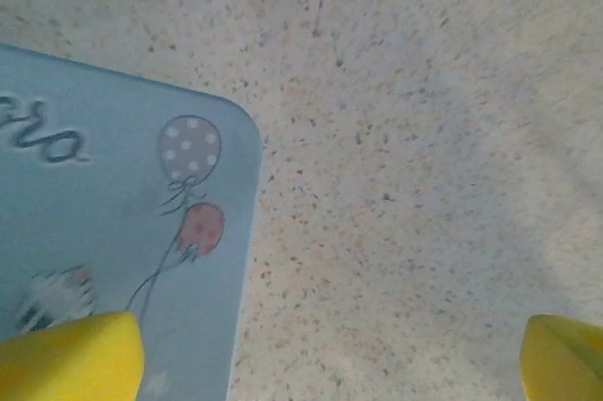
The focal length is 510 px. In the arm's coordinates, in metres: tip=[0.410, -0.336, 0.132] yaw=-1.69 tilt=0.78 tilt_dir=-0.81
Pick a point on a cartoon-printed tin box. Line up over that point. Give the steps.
Cartoon-printed tin box: pixel (75, 190)
Going straight down, the gripper lands at: (242, 302)
Gap right in the picture ≈ -0.040 m
Gap up in the picture ≈ 0.027 m
Picture right, in the arm's axes = (cos(yaw), sin(yaw)) = (cos(-1.69), sin(-1.69)) = (-0.119, -0.993)
Picture up, in the arm's axes = (-sin(yaw), cos(yaw)) = (0.993, -0.119)
Move = gap right × picture right + gap up × picture up = -0.040 × (-0.119, -0.993) + 0.027 × (0.993, -0.119) = (0.032, 0.037) m
New position = tip + move = (0.410, -0.336) + (0.032, 0.037) = (0.442, -0.299) m
Distance to move = √(0.032² + 0.037²) = 0.049 m
Lined up before the move (within 0.02 m)? 0.049 ≥ 0.02, so no
